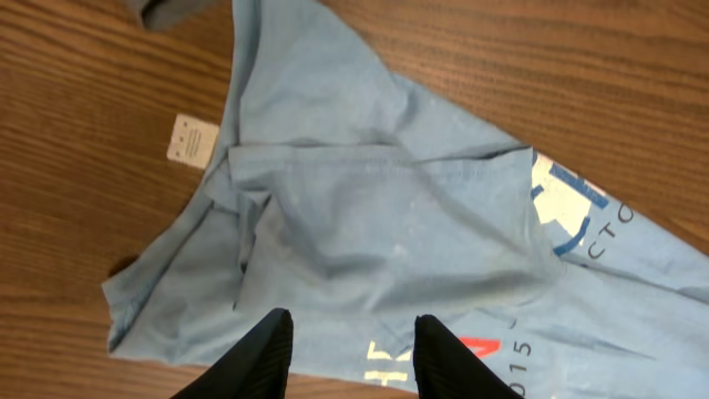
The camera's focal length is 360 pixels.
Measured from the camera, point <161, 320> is 22.7 centimeters away.
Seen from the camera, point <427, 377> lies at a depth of 8.0 centimeters.
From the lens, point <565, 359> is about 28.9 centimeters away.
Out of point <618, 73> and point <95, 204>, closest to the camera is point <95, 204>.
